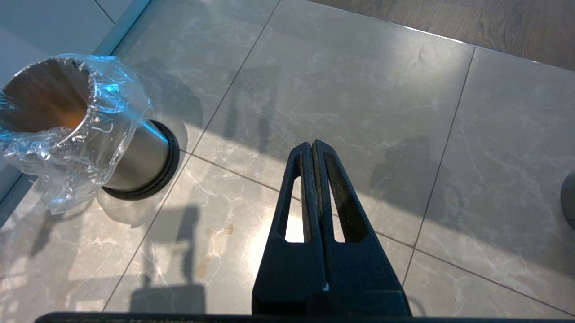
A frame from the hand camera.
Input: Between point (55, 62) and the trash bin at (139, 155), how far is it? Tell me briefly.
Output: About 0.218 metres apart.
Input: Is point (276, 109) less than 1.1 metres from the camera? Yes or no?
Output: Yes
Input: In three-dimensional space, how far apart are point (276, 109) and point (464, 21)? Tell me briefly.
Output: Roughly 0.581 metres.
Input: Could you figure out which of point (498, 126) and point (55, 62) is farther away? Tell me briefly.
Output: That's point (498, 126).
